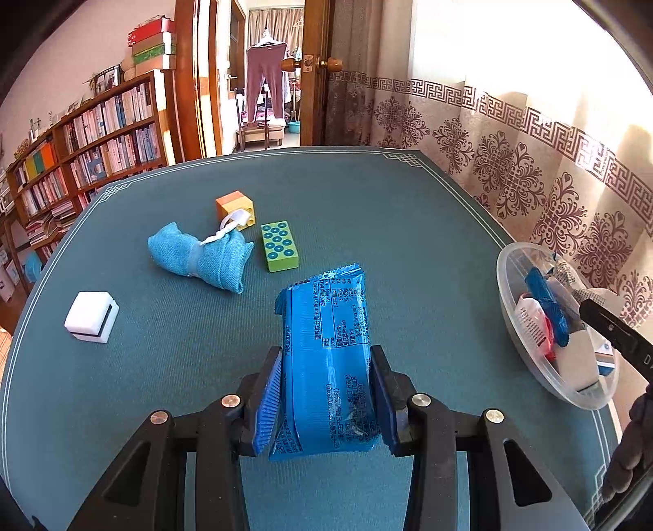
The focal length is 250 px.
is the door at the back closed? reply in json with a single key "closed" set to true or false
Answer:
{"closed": false}
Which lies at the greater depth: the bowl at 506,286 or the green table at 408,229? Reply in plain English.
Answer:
Looks like the green table.
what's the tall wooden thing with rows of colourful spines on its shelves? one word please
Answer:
bookcase
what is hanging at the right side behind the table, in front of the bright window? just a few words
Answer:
a patterned curtain
